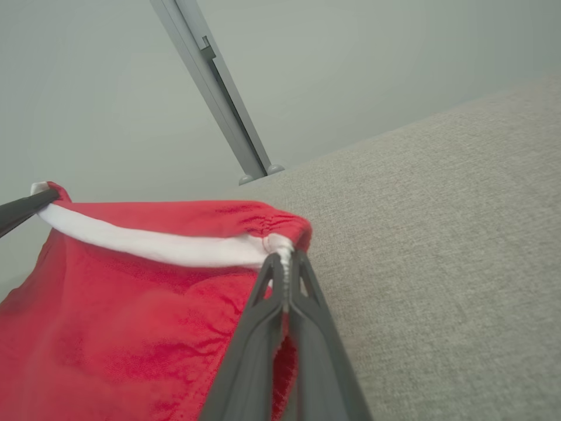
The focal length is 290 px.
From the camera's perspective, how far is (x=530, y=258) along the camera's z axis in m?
0.12

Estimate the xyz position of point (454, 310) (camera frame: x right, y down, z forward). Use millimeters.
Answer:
(73, 42, 117)

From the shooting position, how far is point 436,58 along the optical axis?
1.735 feet

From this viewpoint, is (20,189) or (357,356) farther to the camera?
(20,189)

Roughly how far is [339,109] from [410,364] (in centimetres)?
54.6

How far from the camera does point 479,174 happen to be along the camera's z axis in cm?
18.1

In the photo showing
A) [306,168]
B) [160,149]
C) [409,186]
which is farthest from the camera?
[160,149]

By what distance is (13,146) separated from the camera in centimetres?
62.9

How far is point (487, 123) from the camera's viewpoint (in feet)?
0.76

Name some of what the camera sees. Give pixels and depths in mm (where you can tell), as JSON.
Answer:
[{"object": "garment", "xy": [110, 328]}, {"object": "slanted metal strut", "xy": [216, 88], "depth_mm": 577}]

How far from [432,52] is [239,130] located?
1.259 ft

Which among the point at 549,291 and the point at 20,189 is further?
the point at 20,189

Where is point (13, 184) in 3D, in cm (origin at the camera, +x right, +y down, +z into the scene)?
(-64.0, -6.3, 68.1)

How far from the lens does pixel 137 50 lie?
1.751ft

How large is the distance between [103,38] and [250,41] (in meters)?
0.26

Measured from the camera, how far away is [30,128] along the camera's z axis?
0.61m

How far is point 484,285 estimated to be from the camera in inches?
4.74

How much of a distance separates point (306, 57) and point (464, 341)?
53.7 cm
